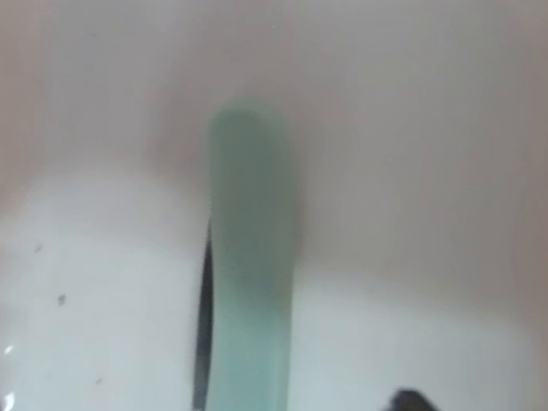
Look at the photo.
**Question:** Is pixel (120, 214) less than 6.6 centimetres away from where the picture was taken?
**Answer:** no

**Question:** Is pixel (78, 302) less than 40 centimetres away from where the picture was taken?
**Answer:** yes

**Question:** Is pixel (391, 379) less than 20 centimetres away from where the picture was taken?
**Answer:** yes

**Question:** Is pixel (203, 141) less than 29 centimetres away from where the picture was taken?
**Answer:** yes

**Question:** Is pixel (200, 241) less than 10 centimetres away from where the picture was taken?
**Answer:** no

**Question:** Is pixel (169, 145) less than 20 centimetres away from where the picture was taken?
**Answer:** yes

